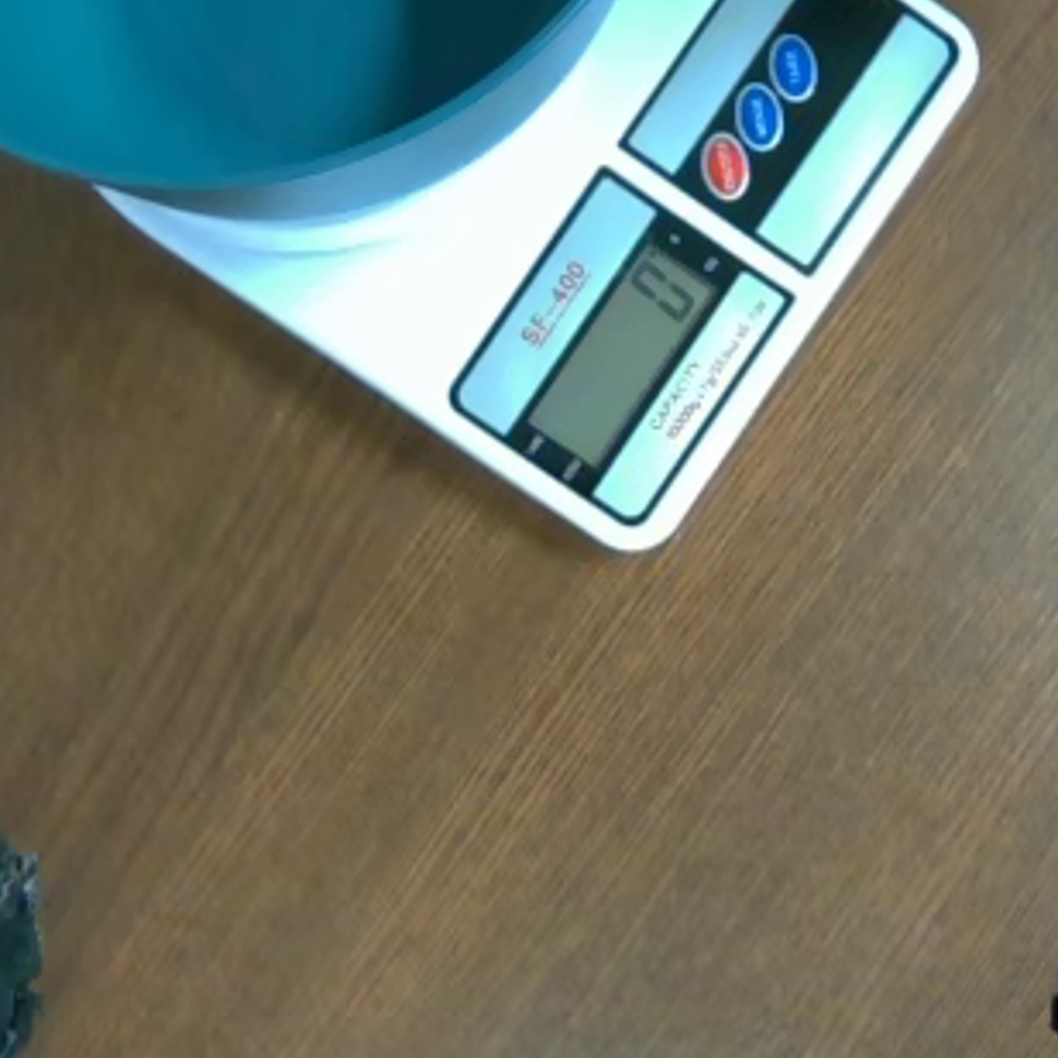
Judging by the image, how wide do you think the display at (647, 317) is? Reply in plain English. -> Looks like 0.8 in.
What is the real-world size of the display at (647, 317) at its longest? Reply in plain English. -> around 2.1 in
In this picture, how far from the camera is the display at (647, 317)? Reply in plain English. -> Roughly 10.5 in from the viewpoint.
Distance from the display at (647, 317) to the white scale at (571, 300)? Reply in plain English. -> That's roughly 0.7 in.
